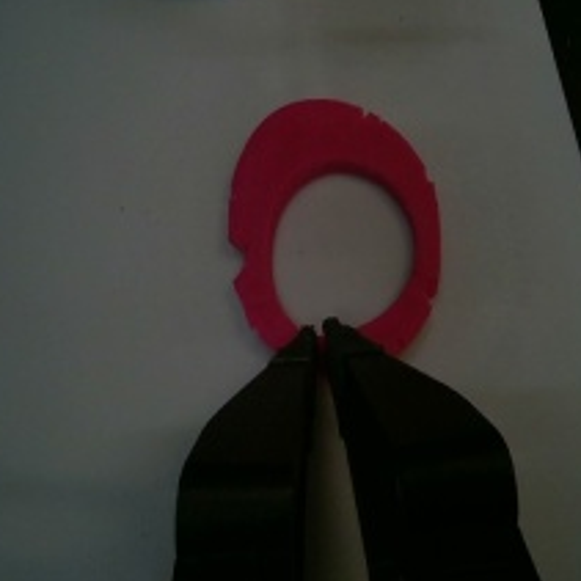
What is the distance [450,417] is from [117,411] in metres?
0.11

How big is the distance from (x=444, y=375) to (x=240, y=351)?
0.224 feet

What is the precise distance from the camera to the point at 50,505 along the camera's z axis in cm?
13.7

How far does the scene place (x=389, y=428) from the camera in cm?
8.1

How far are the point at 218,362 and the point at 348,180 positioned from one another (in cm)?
6.8

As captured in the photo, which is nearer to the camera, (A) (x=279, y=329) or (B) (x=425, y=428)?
(B) (x=425, y=428)

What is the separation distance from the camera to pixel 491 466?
0.07 m

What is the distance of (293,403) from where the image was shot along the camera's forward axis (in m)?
0.09

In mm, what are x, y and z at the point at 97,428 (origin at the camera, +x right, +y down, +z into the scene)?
(-62, 33, 142)

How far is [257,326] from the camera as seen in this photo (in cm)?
14.3

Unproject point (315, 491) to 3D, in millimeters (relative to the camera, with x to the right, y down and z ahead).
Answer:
(8, 46, 131)

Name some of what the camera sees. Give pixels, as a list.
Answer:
- white cutting board (97, 251)
- red dough ring (331, 210)

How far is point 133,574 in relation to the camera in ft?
0.43

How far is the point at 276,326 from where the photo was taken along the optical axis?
143 millimetres

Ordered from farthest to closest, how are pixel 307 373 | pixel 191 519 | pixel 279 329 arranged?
pixel 279 329 → pixel 307 373 → pixel 191 519

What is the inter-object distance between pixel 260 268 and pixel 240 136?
0.139ft

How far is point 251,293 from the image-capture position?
0.15m

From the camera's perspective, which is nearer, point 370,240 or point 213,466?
point 213,466
